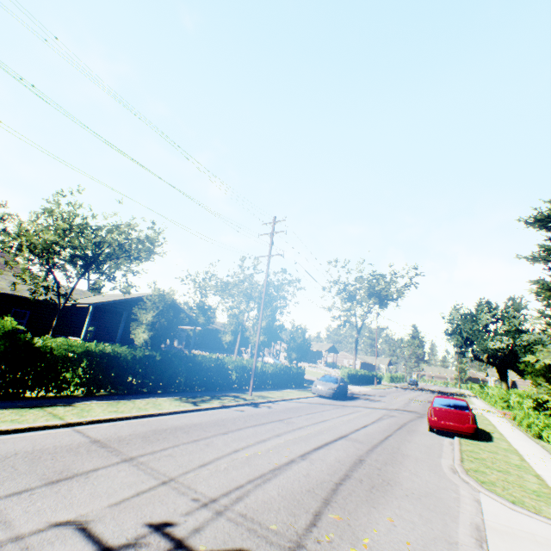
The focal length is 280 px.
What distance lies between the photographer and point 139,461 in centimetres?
579

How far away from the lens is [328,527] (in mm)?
4281

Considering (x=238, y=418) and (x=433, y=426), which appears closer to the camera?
(x=238, y=418)

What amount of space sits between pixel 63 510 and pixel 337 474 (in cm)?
524

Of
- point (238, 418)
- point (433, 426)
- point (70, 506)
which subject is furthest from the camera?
point (433, 426)

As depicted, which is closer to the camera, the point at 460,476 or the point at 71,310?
the point at 460,476

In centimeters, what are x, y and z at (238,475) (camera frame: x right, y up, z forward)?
(-78, -414, 570)

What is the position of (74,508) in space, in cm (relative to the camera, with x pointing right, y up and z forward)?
(-291, -337, 399)

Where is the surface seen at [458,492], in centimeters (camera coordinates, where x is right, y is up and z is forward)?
(417, -494, 628)

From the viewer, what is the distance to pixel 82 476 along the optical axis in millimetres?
4906

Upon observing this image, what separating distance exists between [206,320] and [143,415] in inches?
1201

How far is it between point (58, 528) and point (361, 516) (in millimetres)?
4500

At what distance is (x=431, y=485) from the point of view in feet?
21.1

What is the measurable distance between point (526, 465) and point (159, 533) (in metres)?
11.3

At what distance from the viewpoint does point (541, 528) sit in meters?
5.05

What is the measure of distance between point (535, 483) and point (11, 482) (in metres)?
11.7

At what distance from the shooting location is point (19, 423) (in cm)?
689

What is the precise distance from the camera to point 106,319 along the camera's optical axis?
2555 centimetres

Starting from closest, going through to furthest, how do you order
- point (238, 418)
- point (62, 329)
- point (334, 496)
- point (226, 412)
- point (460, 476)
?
point (334, 496) < point (460, 476) < point (238, 418) < point (226, 412) < point (62, 329)

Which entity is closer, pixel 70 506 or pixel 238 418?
pixel 70 506

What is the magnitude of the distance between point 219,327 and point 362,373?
81.9 ft

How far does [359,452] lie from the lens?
8.35m

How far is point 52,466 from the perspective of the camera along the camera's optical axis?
5148 millimetres
